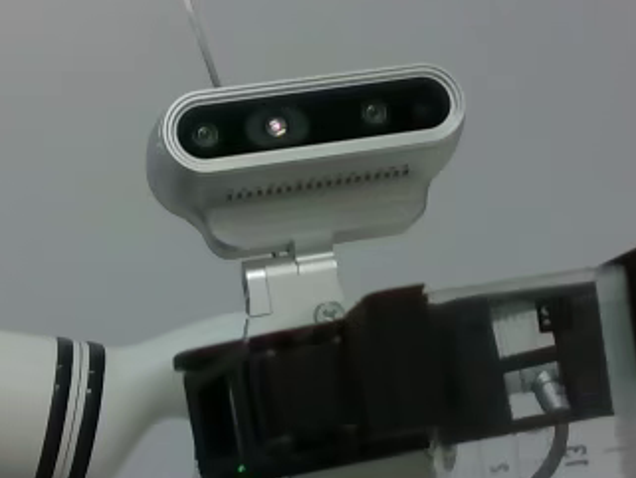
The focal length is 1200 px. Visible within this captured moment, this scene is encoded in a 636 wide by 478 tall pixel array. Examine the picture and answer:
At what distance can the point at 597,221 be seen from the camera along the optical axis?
0.829 metres

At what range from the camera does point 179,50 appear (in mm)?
797

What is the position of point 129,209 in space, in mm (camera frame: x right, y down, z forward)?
(-125, -20, 798)

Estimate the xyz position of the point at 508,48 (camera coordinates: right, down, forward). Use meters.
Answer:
(0.129, -0.129, 0.818)

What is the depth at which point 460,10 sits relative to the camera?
81.4cm

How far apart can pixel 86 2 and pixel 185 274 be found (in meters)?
0.189

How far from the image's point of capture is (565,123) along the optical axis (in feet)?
2.701

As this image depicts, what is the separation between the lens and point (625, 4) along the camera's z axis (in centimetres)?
82.1

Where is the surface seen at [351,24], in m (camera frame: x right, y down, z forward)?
(0.023, -0.144, 0.809)

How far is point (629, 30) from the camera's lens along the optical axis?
0.822 meters

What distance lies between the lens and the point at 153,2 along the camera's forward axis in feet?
2.607

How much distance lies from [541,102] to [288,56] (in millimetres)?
175

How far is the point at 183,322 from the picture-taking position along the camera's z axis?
0.804 meters

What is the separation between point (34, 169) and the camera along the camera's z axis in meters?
0.791
